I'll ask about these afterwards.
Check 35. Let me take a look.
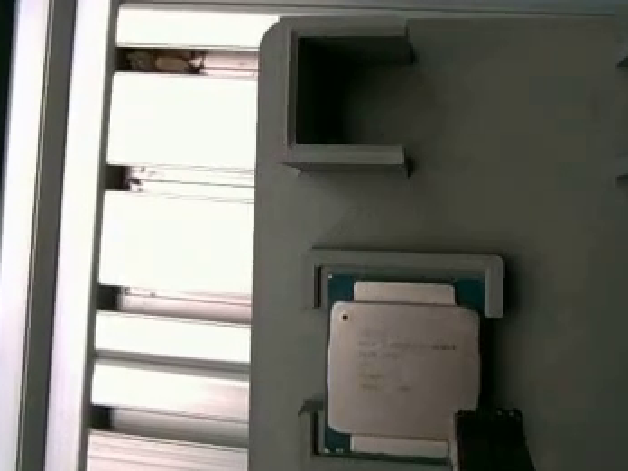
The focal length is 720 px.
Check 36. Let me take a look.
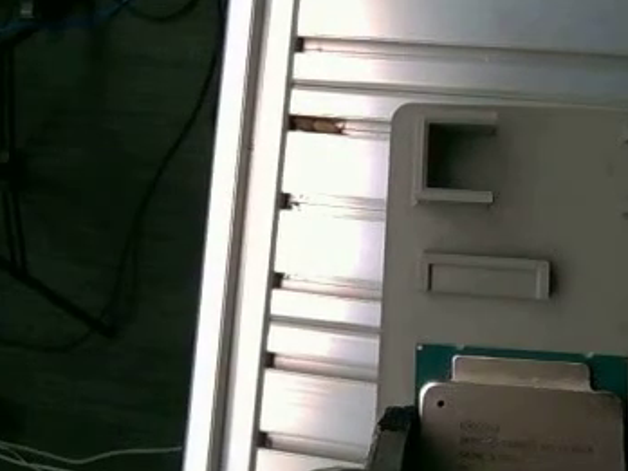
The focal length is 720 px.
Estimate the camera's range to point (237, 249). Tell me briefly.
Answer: Depth: 36.7 cm.
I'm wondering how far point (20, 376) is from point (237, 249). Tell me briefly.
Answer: About 105.9 cm apart.
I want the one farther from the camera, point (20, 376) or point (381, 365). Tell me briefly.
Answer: That would be point (20, 376).
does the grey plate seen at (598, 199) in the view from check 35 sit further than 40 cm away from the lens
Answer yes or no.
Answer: No
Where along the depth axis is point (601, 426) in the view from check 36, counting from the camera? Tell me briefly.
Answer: Its depth is about 15.5 cm.
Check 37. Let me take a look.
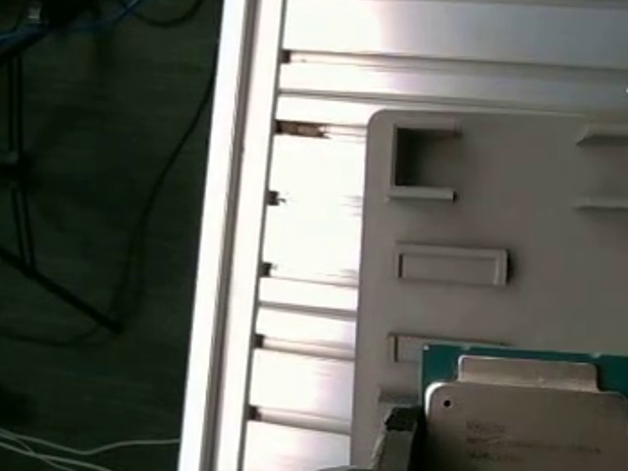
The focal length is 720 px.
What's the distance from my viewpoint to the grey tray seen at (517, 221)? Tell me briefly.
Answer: Close to 36.5 cm.
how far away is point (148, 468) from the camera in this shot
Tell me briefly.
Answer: Close to 128.0 cm.
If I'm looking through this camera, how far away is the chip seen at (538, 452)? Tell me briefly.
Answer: 15.6 cm from the camera.
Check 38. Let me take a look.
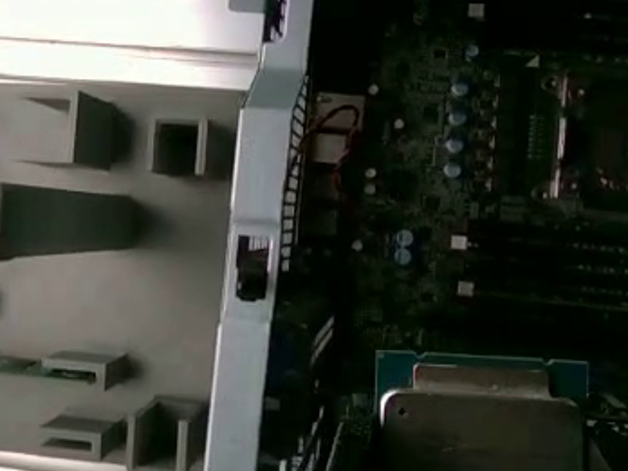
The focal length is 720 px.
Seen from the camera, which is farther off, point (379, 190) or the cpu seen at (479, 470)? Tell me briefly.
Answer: Point (379, 190) is further.
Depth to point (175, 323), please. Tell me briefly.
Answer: Its depth is about 39.4 cm.
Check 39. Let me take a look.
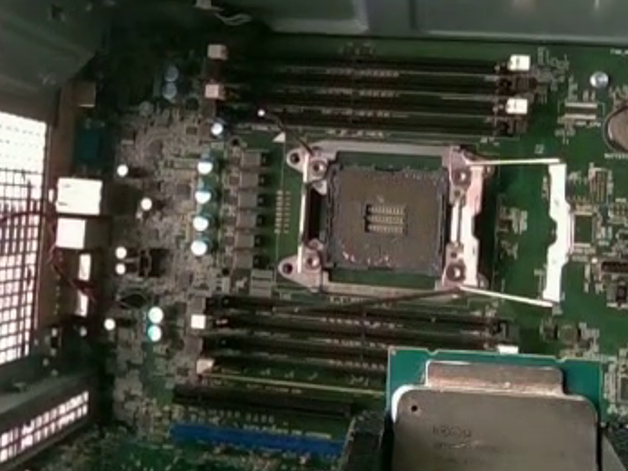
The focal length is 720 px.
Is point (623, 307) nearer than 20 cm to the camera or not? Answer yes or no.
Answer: No
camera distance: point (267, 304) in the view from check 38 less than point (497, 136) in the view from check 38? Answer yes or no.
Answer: Yes
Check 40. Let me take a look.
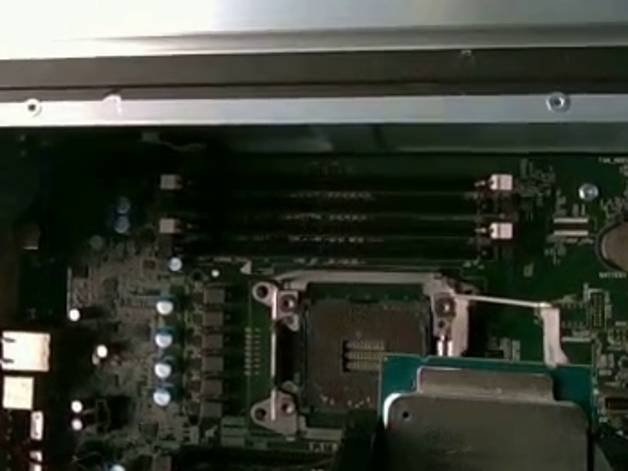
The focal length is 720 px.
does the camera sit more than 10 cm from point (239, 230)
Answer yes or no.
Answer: Yes
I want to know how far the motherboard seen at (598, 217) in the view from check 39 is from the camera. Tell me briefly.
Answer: That's 34.0 cm.
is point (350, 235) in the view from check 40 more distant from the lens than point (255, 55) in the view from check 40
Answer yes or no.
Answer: Yes
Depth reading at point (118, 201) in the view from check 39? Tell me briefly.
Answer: That's 37.1 cm.
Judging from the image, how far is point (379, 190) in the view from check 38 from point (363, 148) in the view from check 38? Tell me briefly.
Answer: It's about 2.3 cm.
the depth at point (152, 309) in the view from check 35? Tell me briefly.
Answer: The depth is 24.2 cm.
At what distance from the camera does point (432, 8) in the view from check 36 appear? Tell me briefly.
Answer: That's 34.4 cm.
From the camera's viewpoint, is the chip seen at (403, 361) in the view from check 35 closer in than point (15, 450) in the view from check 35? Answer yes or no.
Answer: Yes
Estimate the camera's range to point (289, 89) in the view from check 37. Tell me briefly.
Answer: Close to 39.7 cm.
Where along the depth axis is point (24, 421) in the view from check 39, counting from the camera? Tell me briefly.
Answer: The camera is 31.2 cm from point (24, 421) in the view from check 39.
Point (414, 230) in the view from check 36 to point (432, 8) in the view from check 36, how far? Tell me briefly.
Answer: Around 11.0 cm.
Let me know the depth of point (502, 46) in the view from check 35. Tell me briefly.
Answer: Looks like 21.0 cm.
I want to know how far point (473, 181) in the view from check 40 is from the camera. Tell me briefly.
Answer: Approximately 31.8 cm.
